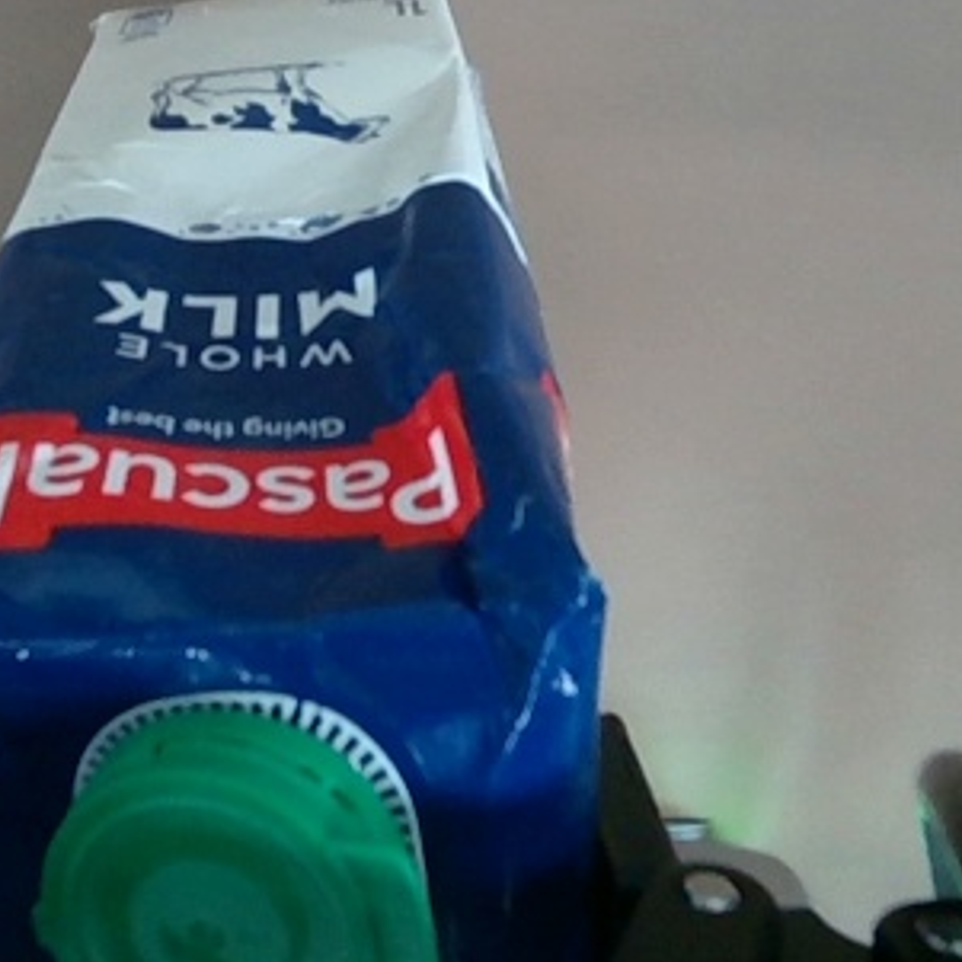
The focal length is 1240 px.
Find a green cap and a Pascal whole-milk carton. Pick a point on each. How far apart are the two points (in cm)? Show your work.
Green cap: pixel (234, 902), depth ≈ 9.3 cm
Pascal whole-milk carton: pixel (228, 624), depth ≈ 9.2 cm
Difference across the image ≈ 2.2 cm
Depth difference = 9.3 - 9.2 = 0.1 cm
Straight-line distance = √(difference across the image² + depth difference²) = √(2.2² + 0.1²) = 2.2 cm
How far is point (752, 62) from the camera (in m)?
0.432
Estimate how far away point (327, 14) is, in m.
0.258
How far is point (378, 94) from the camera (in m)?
0.206
